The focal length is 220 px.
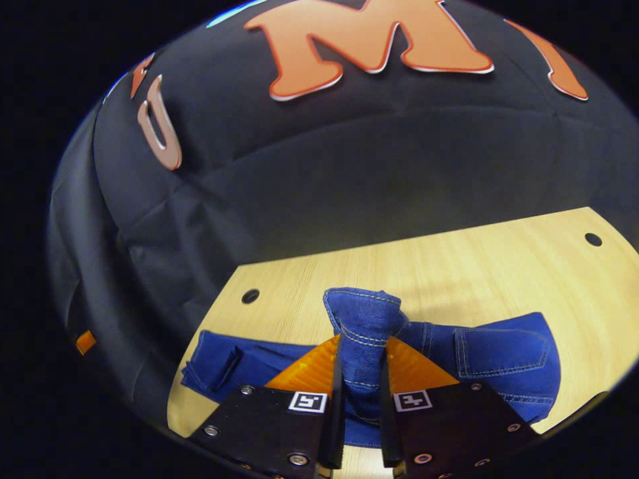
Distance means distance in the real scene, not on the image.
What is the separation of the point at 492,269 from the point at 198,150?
658 millimetres

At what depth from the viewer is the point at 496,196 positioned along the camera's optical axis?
0.328m

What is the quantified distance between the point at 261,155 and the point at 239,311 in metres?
0.390

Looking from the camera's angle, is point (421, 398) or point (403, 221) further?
point (403, 221)

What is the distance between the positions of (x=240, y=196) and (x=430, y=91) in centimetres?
45.2

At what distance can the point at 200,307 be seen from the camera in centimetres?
61.5

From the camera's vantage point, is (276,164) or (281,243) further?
(281,243)

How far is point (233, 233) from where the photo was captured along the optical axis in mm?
537

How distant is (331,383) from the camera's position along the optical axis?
0.078m

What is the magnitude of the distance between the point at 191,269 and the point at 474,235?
725mm

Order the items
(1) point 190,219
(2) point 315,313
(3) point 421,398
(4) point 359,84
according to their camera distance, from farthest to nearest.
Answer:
(1) point 190,219 → (2) point 315,313 → (4) point 359,84 → (3) point 421,398

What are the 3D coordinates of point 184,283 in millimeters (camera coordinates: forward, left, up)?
(548, 421, -143)

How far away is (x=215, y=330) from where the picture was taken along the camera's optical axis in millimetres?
433

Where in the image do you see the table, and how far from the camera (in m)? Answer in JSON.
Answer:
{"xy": [461, 265], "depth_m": 0.313}

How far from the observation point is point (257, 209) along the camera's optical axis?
0.479 meters

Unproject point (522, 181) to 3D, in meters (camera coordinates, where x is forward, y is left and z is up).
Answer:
(0.281, -0.422, 0.151)

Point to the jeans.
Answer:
(501,352)

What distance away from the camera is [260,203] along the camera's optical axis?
1.527ft

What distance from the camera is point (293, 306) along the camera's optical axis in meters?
0.404
